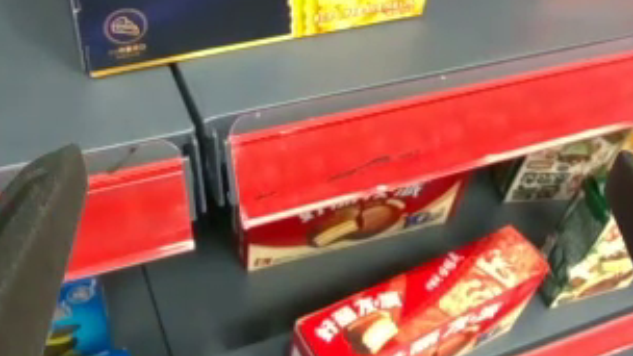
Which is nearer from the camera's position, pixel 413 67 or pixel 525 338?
pixel 413 67

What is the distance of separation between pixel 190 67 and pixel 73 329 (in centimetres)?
36.5

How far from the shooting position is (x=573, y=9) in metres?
0.336

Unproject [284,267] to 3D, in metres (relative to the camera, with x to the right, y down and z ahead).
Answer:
(-0.034, 0.094, 0.705)

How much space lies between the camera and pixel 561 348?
26.24 inches

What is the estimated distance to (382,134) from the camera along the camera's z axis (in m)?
0.283

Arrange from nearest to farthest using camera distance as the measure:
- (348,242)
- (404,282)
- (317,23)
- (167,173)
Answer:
1. (167,173)
2. (317,23)
3. (404,282)
4. (348,242)

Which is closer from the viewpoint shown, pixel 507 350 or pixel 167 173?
pixel 167 173

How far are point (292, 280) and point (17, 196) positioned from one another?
0.604 m

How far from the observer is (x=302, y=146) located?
10.68 inches

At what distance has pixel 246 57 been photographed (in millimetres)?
287

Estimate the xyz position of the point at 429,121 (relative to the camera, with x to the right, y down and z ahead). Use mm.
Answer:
(48, -24, 289)

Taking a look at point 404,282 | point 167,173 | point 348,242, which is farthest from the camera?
point 348,242

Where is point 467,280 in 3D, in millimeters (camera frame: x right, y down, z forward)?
(128, 88, 582)

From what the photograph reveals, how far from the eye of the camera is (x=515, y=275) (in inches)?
23.08

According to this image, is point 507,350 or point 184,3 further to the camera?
point 507,350

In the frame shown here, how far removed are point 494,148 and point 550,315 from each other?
418 millimetres

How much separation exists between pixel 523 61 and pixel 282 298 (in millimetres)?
435

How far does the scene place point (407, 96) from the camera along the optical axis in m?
0.284

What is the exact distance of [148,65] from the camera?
0.912 feet

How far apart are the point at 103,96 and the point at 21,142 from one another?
0.036 m

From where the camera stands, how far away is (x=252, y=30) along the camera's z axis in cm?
28.5

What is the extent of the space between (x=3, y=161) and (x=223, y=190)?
82mm
